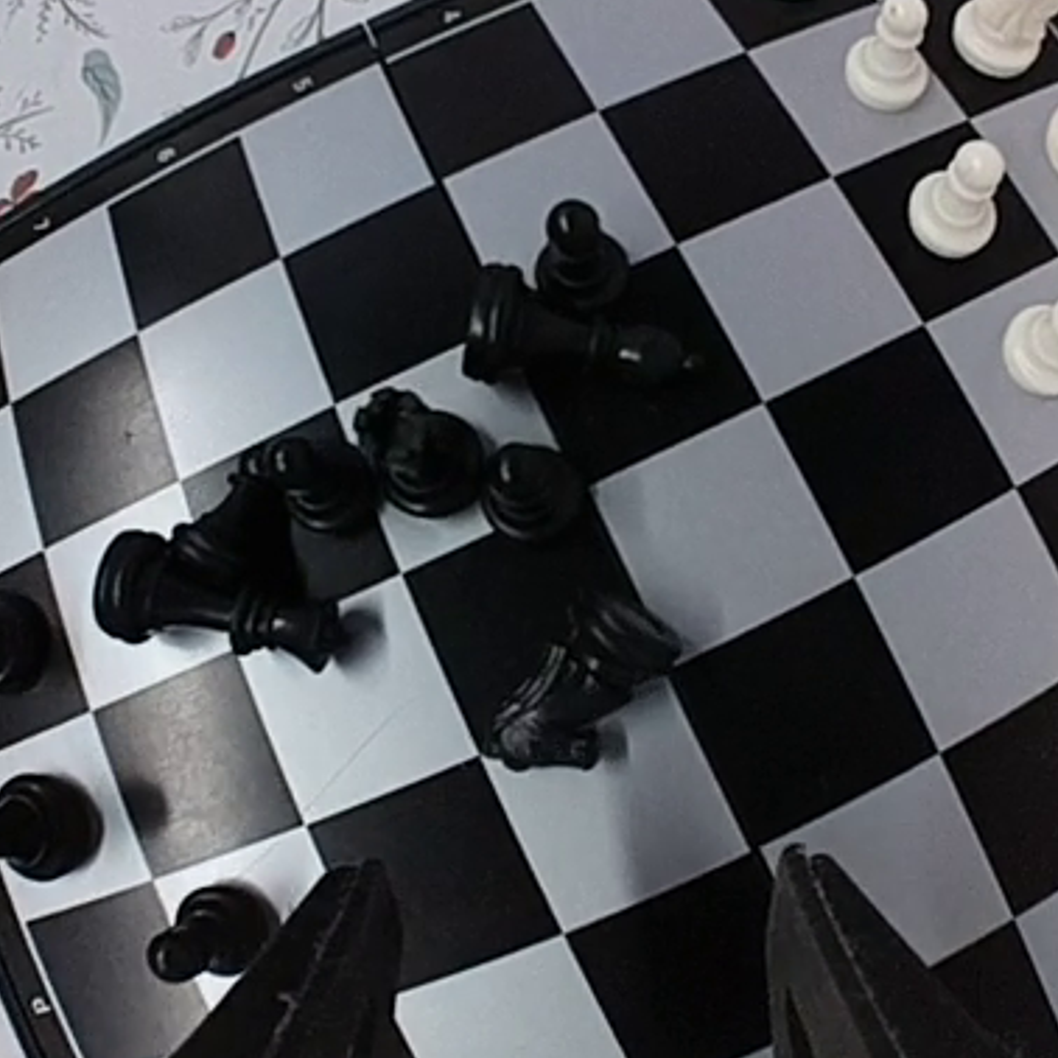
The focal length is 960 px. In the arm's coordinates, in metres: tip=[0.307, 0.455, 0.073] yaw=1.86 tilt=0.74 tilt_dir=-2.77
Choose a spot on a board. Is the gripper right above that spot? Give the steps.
Board: at (916, 689)
Going straight down, the gripper lands at: (600, 844)
Gap right in the picture ≈ 0.050 m
Gap up in the picture ≈ 0.022 m
Picture right, in the arm's axes = (cos(yaw), sin(yaw)) = (cos(1.86), sin(1.86)) = (-0.285, 0.958)
Picture up, in the arm's axes = (-sin(yaw), cos(yaw)) = (-0.958, -0.285)
Move = gap right * picture right + gap up * picture up = 0.050 * (-0.285, 0.958) + 0.022 * (-0.958, -0.285) = (-0.035, 0.042) m
Target = tip + move = (0.307, 0.455) + (-0.035, 0.042) = (0.272, 0.497) m
Distance to move = sqrt((-0.035)^2 + 0.042^2) = 0.055 m
Lined up (within 0.02 m)? 0.055 >= 0.02, so no
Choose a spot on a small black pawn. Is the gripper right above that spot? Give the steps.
Small black pawn: at (580, 267)
Going straight down, the gripper lands at: (600, 844)
Gap right in the picture ≈ 0.001 m
Gap up in the picture ≈ 0.091 m
Picture right, in the arm's axes = (cos(yaw), sin(yaw)) = (cos(1.86), sin(1.86)) = (-0.285, 0.958)
Picture up, in the arm's axes = (-sin(yaw), cos(yaw)) = (-0.958, -0.285)
Move = gap right * picture right + gap up * picture up = 0.001 * (-0.285, 0.958) + 0.091 * (-0.958, -0.285) = (-0.087, -0.025) m
Target = tip + move = (0.307, 0.455) + (-0.087, -0.025) = (0.220, 0.430) m
Distance to move = sqrt((-0.087)^2 + (-0.025)^2) = 0.091 m
Lined up (within 0.02 m)? 0.091 >= 0.02, so no
